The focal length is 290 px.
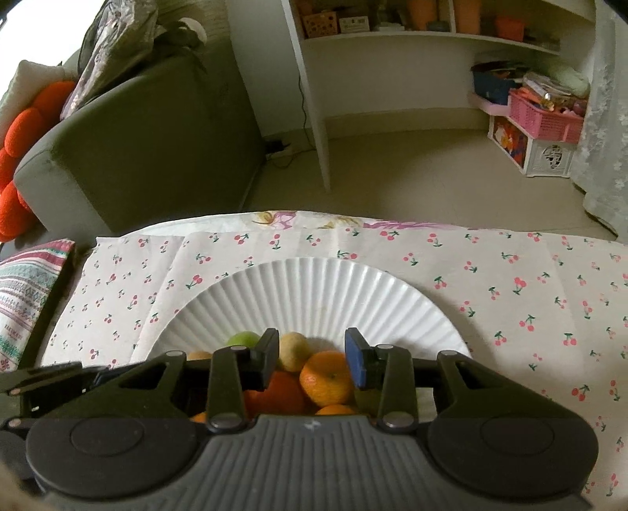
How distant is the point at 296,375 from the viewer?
17.0 cm

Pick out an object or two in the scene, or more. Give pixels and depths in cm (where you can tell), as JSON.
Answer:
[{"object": "orange", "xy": [326, 378], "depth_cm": 15.9}, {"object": "white ribbed plate", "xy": [314, 286], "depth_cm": 20.3}, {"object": "green sofa", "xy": [137, 137], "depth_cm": 38.8}, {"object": "yellowish fruit", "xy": [293, 349], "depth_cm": 17.7}, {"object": "striped cushion", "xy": [28, 291]}]

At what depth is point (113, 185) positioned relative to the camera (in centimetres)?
34.9

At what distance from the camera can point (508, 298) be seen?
19.7 cm

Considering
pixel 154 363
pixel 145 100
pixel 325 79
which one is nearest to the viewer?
pixel 154 363

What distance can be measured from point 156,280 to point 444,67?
1.162 metres

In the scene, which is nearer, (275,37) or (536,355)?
(536,355)

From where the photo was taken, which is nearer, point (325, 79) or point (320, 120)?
point (320, 120)

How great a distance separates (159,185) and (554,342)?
58.0 centimetres

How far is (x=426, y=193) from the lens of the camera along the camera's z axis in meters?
0.797

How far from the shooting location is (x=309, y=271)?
0.205 meters

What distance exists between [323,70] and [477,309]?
1037mm

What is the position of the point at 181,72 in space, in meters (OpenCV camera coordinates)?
(-0.282, -0.423, 0.481)

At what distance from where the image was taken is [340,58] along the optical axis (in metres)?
0.858

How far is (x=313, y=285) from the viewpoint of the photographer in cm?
20.3

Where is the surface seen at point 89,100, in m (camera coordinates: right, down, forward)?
(-0.423, -0.318, 0.362)

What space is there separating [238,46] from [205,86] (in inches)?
15.42

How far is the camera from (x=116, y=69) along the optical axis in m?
0.363
